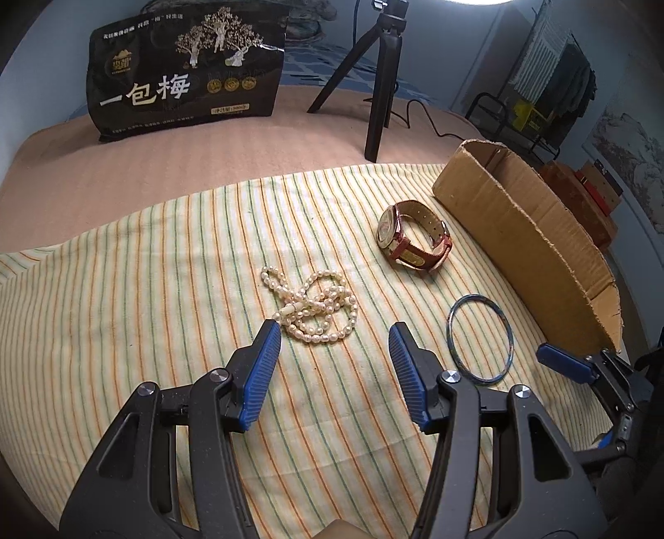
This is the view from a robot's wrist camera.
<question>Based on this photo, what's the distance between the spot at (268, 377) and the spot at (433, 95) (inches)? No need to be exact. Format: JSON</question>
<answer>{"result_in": 83}</answer>
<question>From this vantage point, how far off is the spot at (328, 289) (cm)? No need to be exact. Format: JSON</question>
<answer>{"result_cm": 15}</answer>
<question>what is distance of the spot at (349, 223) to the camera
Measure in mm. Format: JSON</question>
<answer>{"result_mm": 184}</answer>
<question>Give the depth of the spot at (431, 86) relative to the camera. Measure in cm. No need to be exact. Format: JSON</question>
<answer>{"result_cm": 147}</answer>
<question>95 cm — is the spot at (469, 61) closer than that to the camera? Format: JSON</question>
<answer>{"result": false}</answer>
